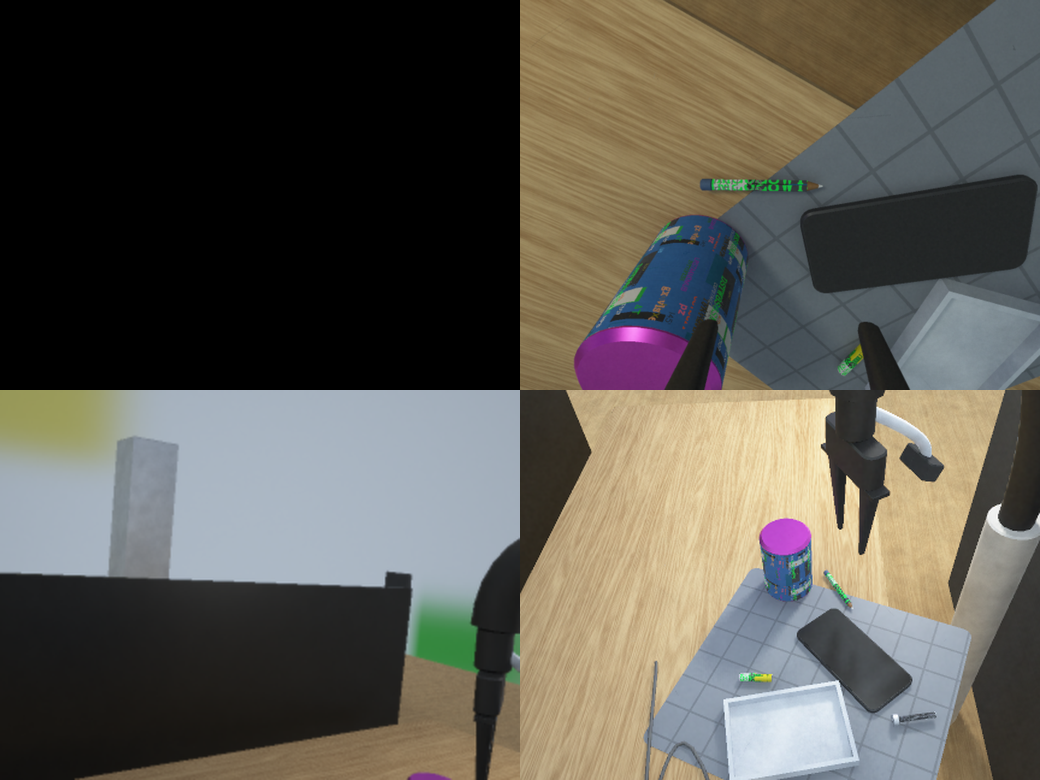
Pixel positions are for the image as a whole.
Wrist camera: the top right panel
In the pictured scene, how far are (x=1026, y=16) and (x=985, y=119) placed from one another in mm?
57

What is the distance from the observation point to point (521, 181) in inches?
9.15

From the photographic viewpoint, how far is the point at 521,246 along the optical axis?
259 mm

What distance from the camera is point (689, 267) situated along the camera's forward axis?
18.2 centimetres

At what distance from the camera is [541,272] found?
0.271 metres

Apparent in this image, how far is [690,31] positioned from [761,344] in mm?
266

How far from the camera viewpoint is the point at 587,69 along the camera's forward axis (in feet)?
0.642

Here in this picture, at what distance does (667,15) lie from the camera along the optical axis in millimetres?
181

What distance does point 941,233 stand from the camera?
0.227m

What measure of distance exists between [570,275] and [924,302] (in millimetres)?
304

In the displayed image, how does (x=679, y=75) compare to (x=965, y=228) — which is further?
(x=965, y=228)

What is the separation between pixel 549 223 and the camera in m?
0.248

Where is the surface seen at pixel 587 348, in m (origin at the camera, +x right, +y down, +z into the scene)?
(-0.089, 0.071, 0.145)

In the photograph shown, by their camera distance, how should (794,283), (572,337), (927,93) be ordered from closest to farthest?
1. (927,93)
2. (794,283)
3. (572,337)

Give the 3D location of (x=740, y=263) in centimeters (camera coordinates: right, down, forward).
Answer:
(-2.8, 4.9, 22.2)

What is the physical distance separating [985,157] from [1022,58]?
61 millimetres

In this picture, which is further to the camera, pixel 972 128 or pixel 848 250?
pixel 848 250
